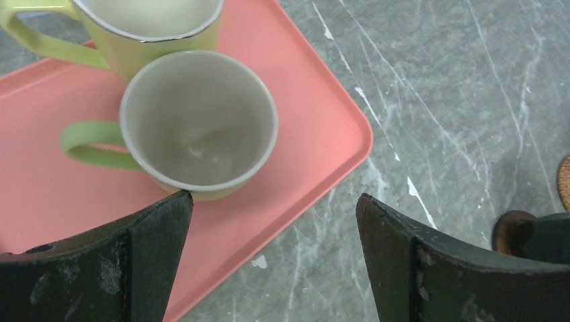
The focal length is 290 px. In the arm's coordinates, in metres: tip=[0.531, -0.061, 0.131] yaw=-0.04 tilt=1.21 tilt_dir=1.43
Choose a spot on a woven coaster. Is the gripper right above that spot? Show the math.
Woven coaster: pixel (562, 178)
Where the gripper would land: (243, 219)
Gap right in the image ≈ 0.413 m
Gap up in the image ≈ 0.071 m
Image right, in the arm's axes = (cos(yaw), sin(yaw)) = (cos(-0.04), sin(-0.04)) = (0.999, -0.040)
Image up, in the arm's axes = (-sin(yaw), cos(yaw)) = (0.040, 0.999)
Move = gap right × image right + gap up × image up = 0.413 × (0.999, -0.040) + 0.071 × (0.040, 0.999) = (0.415, 0.054) m
New position = tip + move = (0.531, -0.061) + (0.415, 0.054) = (0.946, -0.007) m
Distance to move = √(0.415² + 0.054²) = 0.418 m
Lined up (within 0.02 m)? 0.418 ≥ 0.02, so no
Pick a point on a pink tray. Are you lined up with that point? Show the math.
Pink tray: pixel (58, 93)
Where the gripper would land: (243, 219)
Gap right in the image ≈ -0.155 m
Gap up in the image ≈ 0.091 m
Image right, in the arm's axes = (cos(yaw), sin(yaw)) = (cos(-0.04), sin(-0.04)) = (0.999, -0.040)
Image up, in the arm's axes = (-sin(yaw), cos(yaw)) = (0.040, 0.999)
Move = gap right × image right + gap up × image up = -0.155 × (0.999, -0.040) + 0.091 × (0.040, 0.999) = (-0.151, 0.097) m
New position = tip + move = (0.531, -0.061) + (-0.151, 0.097) = (0.380, 0.036) m
Distance to move = √((-0.151)² + 0.097²) = 0.179 m
Lined up (within 0.02 m)? 0.179 ≥ 0.02, so no
